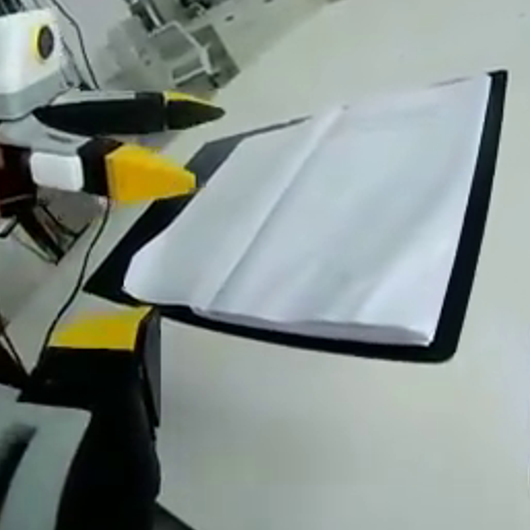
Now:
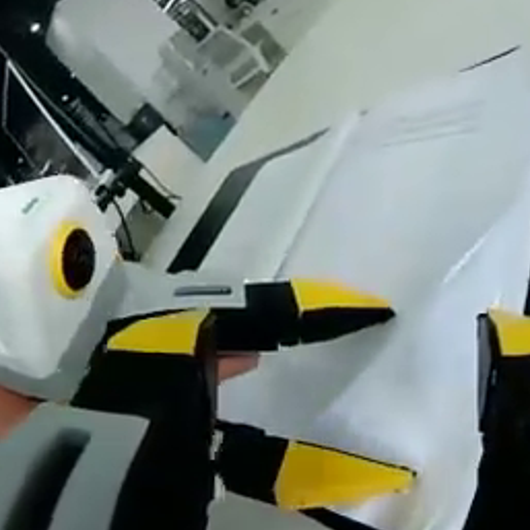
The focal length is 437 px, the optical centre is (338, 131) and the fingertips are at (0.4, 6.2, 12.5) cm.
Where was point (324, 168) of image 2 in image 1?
[309, 145]
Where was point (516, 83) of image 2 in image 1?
[464, 103]
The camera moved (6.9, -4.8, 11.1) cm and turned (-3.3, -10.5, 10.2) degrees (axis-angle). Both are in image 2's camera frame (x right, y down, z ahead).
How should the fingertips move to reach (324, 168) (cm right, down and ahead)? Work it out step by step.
In image 1: (309, 145)
Lens distortion: small
Without the rotation = (309, 145) rotated by (3.3, 10.5, -10.2) degrees = (390, 118)
Parallax in x = 390 − 324 = 66 px
Pixels from centre = 390 − 338 = 52 px
Depth = (focal length × move right − pixels from centre × move ahead) / parallax = (437 × 6.9 − 52 × 11.1) / 66 = (3015.3 − 577.2) / 66 = 2438.1 / 66 = 36.9 cm
Right of the camera = (x − centre x) × depth / focal length = (324 − 338) × 36.9 / 437 = -1.2 cm
Down from the camera = (y − centre y) × depth / focal length = (168 − 131) × 36.9 / 437 = 3.1 cm
Offset = (right, down, depth) − fingertips = (-1.2, 3.1, 36.9) − (0.4, 6.2, 12.5) = (-1.6, -3.1, 24.4) cm
If I closed now, would that point be between the fingertips? no
